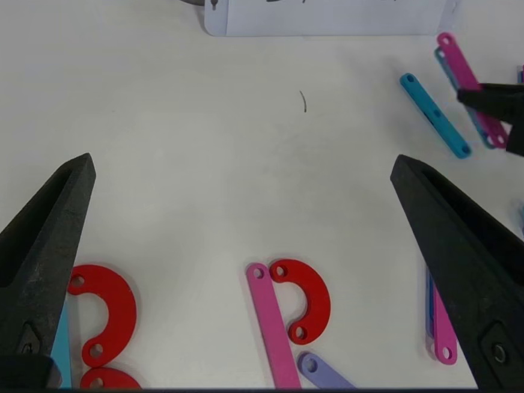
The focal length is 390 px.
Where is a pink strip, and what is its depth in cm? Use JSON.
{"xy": [258, 277], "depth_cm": 31.8}
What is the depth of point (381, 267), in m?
0.354
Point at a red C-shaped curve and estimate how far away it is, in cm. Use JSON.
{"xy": [288, 270], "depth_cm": 32.6}
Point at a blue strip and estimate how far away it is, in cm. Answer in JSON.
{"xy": [450, 136], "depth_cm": 43.0}
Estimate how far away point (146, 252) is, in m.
0.309
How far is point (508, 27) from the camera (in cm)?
55.5
